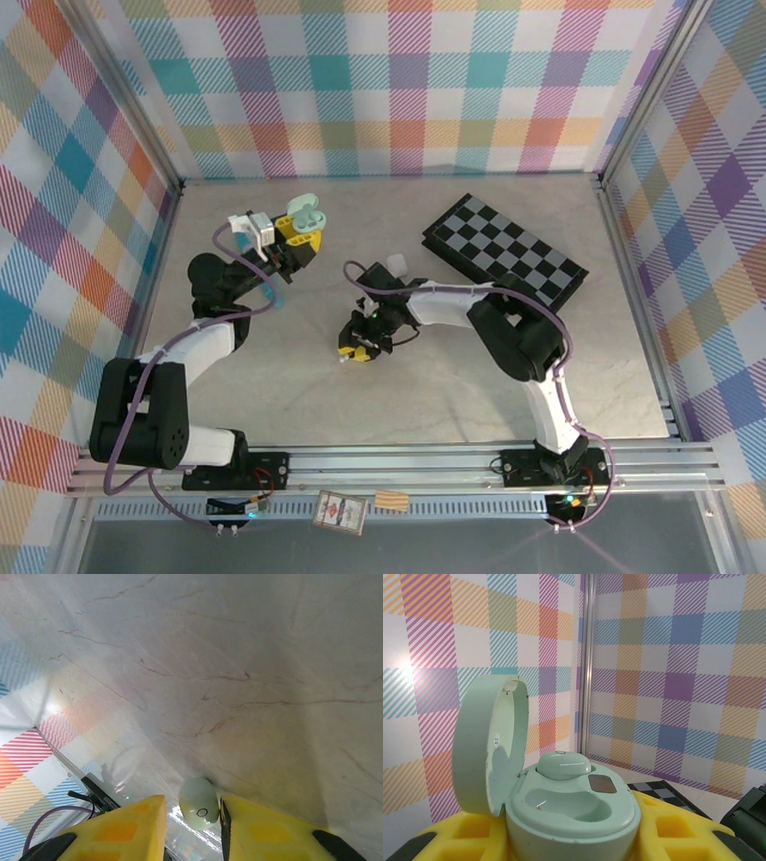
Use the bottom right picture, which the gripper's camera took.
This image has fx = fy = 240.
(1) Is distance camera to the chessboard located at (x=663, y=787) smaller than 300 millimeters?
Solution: nope
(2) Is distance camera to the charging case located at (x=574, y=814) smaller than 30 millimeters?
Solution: nope
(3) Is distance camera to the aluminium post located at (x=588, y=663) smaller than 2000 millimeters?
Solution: yep
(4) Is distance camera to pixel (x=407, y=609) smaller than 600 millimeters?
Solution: yep
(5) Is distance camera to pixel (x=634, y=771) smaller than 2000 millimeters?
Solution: yep
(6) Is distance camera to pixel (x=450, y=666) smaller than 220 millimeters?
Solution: nope
